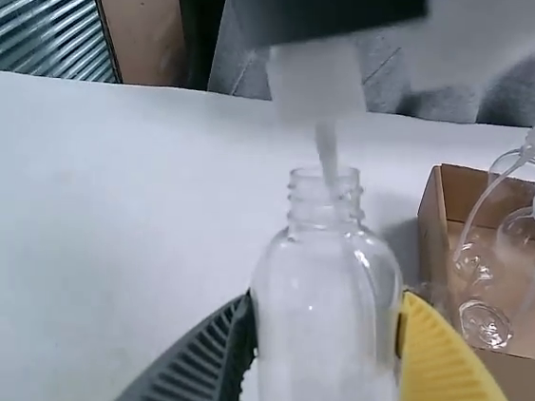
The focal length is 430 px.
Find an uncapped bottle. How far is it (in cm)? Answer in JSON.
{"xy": [323, 291], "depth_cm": 10.8}
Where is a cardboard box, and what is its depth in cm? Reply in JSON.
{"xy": [513, 381], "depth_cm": 22.8}
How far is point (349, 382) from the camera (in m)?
0.117
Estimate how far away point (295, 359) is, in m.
0.115
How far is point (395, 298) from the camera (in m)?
0.116
